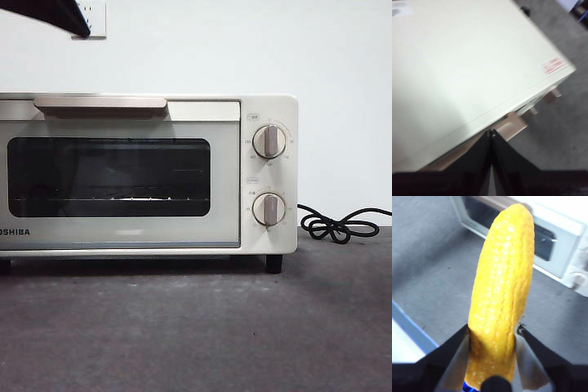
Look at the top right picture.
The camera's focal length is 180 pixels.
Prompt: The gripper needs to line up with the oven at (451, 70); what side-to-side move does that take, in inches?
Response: left by 2.0in

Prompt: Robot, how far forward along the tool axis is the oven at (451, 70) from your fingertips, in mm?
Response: roughly 117mm

